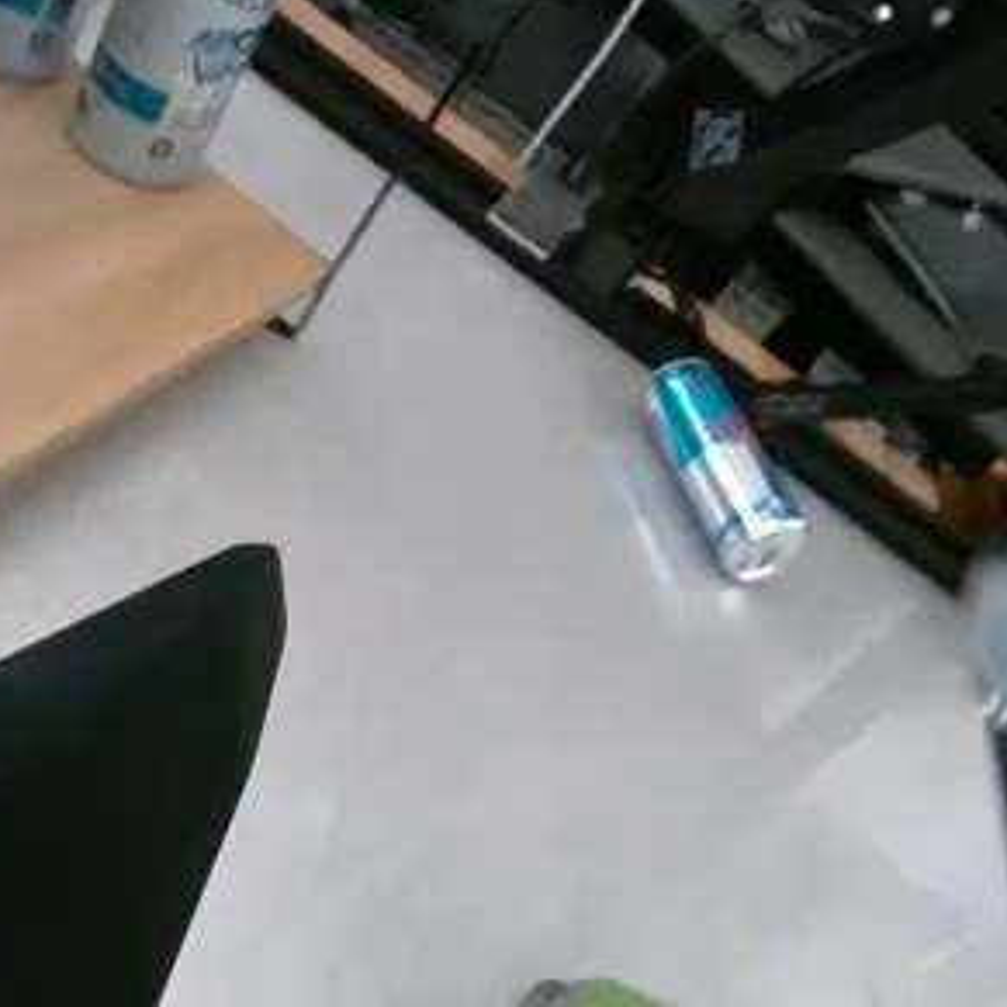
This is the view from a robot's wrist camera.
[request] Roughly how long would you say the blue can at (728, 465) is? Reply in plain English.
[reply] The true length of the blue can at (728, 465), not its pixel size, is 6 in.
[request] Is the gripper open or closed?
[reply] The gripper's state cannot be determined with certainty, as only one dark, finger-like shape is visible at the left edge.
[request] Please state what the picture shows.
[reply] The picture shows a blue and silver can lying on its side on a light grey surface, with a wooden surface holding containers at the upper left and dark equipment at the upper right.
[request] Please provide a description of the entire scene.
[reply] A tilted view shows a smooth, light grey surface on which a blue and silver can lies on its side near a dark edge. At the upper left, pale containers with teal markings stand on a light wooden surface, while dark equipment and assorted objects fill the upper right. A large black shape enters from the lower left, and part of a green object is visible at the bottom edge.
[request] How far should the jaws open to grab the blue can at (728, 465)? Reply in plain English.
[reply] Measured across, the blue can at (728, 465) comes to 2 in.
